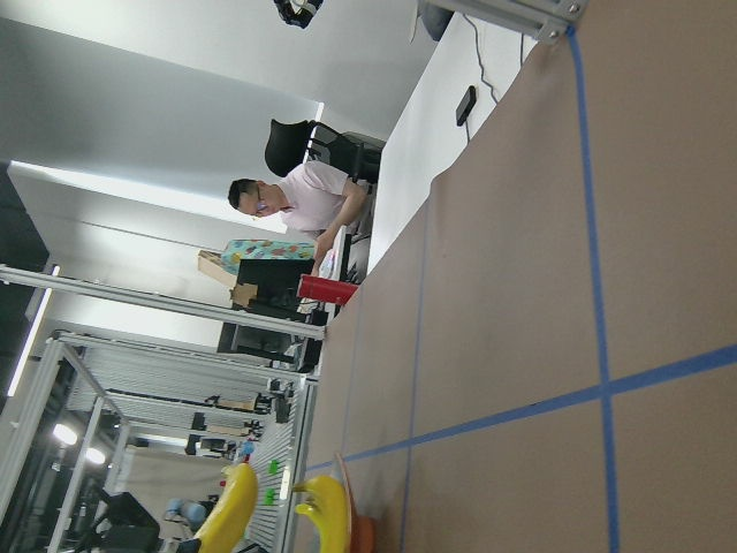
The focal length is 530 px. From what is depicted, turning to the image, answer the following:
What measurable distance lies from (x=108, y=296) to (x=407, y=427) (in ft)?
3.565

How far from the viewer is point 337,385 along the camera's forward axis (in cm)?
127.3

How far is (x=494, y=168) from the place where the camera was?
65.4cm

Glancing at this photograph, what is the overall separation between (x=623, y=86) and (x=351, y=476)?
796 mm

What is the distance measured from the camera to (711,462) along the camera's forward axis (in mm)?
292

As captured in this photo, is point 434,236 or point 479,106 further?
point 479,106

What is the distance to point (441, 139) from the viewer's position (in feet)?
4.027

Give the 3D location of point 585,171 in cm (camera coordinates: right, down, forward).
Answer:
(19.0, -9.1, 46.6)

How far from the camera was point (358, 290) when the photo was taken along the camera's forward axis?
4.156 ft

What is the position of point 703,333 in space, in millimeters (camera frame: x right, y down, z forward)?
(199, 35, 316)

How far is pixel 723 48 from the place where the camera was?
34.3 cm

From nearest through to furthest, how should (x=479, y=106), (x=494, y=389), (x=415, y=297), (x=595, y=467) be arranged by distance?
(x=595, y=467) → (x=494, y=389) → (x=415, y=297) → (x=479, y=106)

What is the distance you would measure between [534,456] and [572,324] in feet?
0.387

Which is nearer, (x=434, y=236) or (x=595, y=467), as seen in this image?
(x=595, y=467)

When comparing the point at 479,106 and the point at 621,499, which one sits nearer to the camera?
the point at 621,499

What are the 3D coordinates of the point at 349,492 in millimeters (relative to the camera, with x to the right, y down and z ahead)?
(-30, 333, 811)

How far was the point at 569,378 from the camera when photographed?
16.93 inches

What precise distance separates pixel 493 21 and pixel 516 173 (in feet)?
0.525

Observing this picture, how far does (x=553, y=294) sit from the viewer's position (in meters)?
0.477

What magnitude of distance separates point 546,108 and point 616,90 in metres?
0.115

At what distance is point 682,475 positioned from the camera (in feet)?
1.011

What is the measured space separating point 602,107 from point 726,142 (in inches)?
5.83

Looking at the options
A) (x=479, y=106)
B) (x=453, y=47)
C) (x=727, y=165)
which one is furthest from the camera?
(x=453, y=47)
